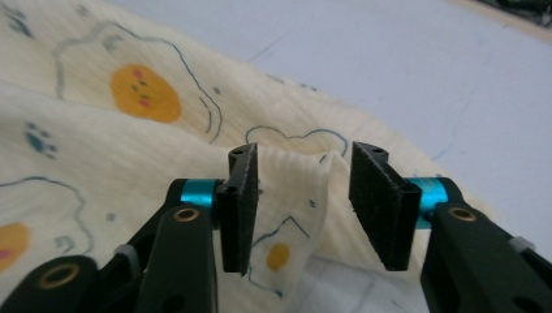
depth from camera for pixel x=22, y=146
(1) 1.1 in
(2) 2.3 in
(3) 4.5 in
3
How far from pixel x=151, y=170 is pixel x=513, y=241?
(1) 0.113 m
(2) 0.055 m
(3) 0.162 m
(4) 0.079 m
1
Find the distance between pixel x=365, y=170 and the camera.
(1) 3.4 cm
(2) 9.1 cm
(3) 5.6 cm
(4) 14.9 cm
2
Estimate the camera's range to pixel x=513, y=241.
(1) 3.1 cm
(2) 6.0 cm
2
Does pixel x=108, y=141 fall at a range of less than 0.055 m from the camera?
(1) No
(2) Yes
1
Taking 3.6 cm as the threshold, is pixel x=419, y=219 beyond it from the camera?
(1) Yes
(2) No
1
